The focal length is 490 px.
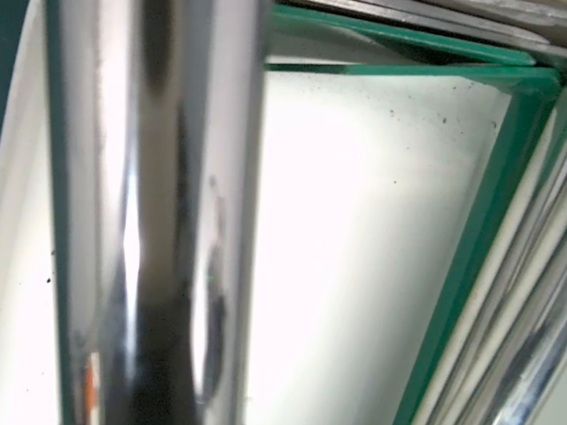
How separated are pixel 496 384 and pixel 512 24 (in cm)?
11.8

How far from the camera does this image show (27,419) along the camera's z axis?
203mm

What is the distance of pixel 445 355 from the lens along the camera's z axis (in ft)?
0.768

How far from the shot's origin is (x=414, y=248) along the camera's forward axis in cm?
25.8

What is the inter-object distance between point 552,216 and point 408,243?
6.2 cm

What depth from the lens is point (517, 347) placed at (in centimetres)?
20.5

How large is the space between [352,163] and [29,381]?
169 millimetres

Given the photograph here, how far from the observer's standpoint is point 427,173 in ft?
0.825

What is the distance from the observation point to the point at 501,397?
20.6 centimetres

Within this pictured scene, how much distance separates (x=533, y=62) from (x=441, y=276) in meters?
0.109

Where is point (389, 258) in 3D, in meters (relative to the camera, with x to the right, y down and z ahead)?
(0.045, 0.019, 0.254)

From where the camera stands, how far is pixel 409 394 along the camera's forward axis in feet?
0.862

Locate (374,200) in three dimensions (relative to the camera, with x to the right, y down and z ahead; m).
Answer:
(0.038, -0.007, 0.244)

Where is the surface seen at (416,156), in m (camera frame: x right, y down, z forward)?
(0.056, -0.025, 0.247)

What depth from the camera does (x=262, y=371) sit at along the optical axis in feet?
0.792

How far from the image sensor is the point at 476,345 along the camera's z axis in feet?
0.729
